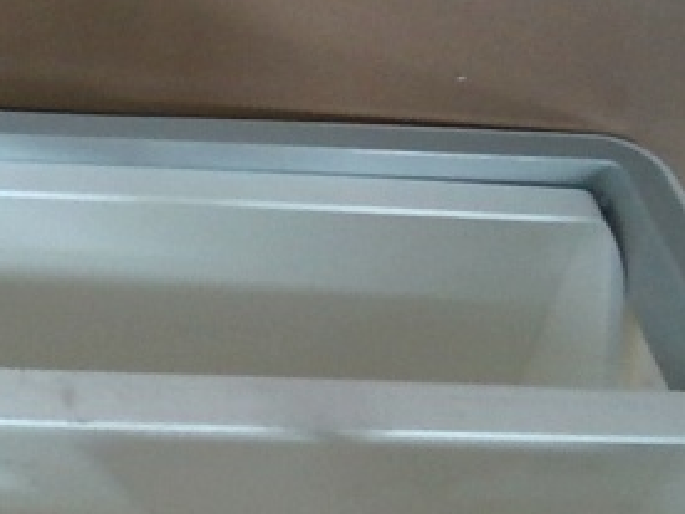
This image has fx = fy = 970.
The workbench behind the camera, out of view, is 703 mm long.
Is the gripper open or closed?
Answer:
Can't tell; no gripper is visible.
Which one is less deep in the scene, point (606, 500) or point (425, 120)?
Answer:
point (606, 500)
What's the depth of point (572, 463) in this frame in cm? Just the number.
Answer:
18.3
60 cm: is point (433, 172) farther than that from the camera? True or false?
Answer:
False.
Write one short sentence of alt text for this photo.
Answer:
A close-up of pale grey rims and a rounded grey corner against a brown surface.
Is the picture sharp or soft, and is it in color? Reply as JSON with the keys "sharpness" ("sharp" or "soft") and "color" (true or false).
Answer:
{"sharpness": "soft", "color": true}
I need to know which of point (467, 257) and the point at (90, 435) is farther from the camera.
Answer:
point (467, 257)
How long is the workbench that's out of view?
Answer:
703 mm
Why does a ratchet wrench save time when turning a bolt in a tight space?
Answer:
It can swing back without turning the bolt, so you don't have to lift it off and reset it after each stroke.
